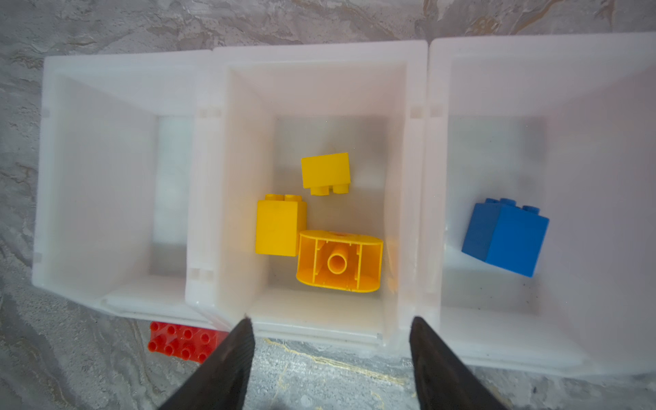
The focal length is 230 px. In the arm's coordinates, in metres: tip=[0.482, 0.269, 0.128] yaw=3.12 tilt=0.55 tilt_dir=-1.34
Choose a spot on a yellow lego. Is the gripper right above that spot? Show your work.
Yellow lego: pixel (326, 171)
Going straight down, the gripper lands at: (341, 285)
Error right in the image ≈ -0.009 m
Error up in the image ≈ 0.072 m
Image right, in the arm's axes = (cos(yaw), sin(yaw)) = (cos(3.12), sin(3.12)) = (-1.000, 0.022)
Image up, in the arm's axes = (-sin(yaw), cos(yaw)) = (-0.022, -1.000)
Move = error right * image right + error up * image up = -0.009 * (-1.000, 0.022) + 0.072 * (-0.022, -1.000) = (0.007, -0.072) m
New position = tip + move = (0.482, 0.269) + (0.007, -0.072) = (0.489, 0.197) m
Distance to move = sqrt(0.007^2 + (-0.072)^2) = 0.072 m
Lined up (within 0.02 m)? 0.072 >= 0.02, so no
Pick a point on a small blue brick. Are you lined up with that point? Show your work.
Small blue brick: pixel (506, 229)
Going straight down, the gripper lands at: (341, 285)
Error right in the image ≈ 0.108 m
Error up in the image ≈ 0.035 m
Image right, in the arm's axes = (cos(yaw), sin(yaw)) = (cos(3.12), sin(3.12)) = (-1.000, 0.022)
Image up, in the arm's axes = (-sin(yaw), cos(yaw)) = (-0.022, -1.000)
Move = error right * image right + error up * image up = 0.108 * (-1.000, 0.022) + 0.035 * (-0.022, -1.000) = (-0.109, -0.033) m
New position = tip + move = (0.482, 0.269) + (-0.109, -0.033) = (0.373, 0.236) m
Distance to move = sqrt((-0.109)^2 + (-0.033)^2) = 0.114 m
Lined up (within 0.02 m)? 0.114 >= 0.02, so no
